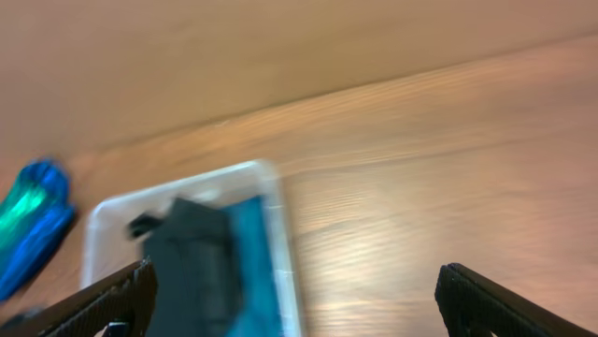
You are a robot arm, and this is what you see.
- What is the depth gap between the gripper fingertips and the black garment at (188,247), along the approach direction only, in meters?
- About 0.254 meters along the axis.
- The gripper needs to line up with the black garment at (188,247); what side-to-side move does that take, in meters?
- It comes to 0.148 meters to the left.
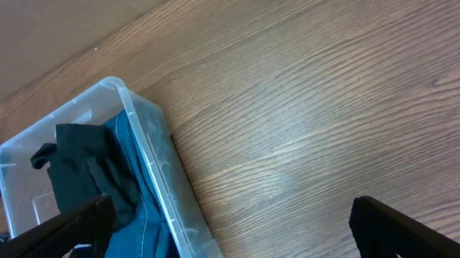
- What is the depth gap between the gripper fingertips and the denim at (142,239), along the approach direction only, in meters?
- About 0.215 meters along the axis.
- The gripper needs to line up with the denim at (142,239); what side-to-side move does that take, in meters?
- It comes to 0.145 meters to the left.
